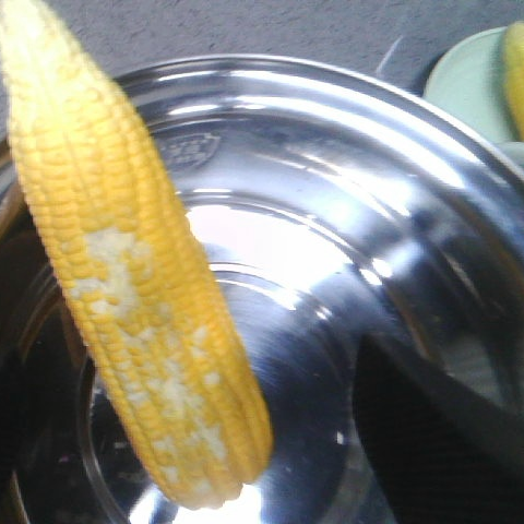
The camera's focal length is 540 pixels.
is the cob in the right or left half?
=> left
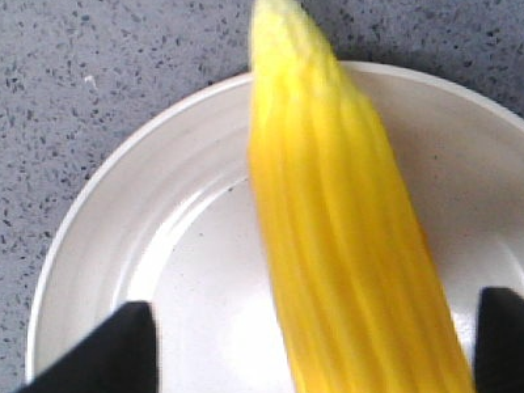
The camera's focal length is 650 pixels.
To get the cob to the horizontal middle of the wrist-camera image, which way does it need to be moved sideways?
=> left
